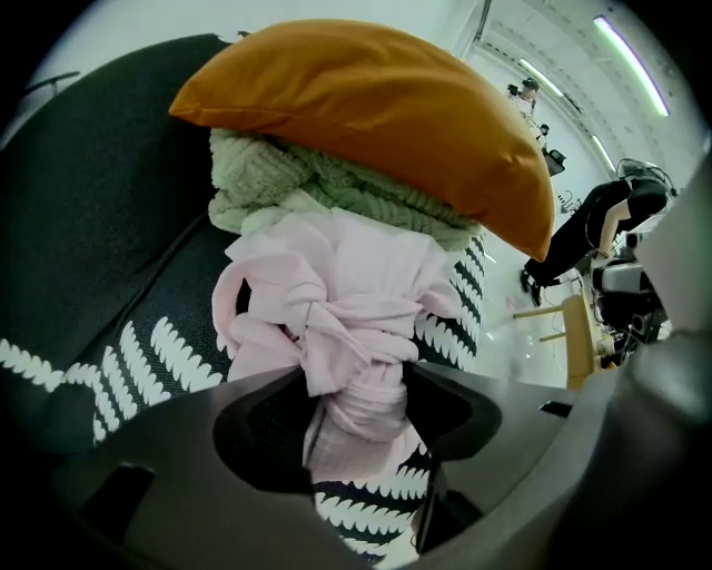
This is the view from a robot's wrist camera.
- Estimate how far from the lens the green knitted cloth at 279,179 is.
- About 17.4 cm.
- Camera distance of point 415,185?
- About 17.6 cm.
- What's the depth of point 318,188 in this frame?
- About 21.5 cm.
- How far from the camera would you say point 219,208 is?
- About 18.6 cm.
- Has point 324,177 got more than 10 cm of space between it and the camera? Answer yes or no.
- Yes.
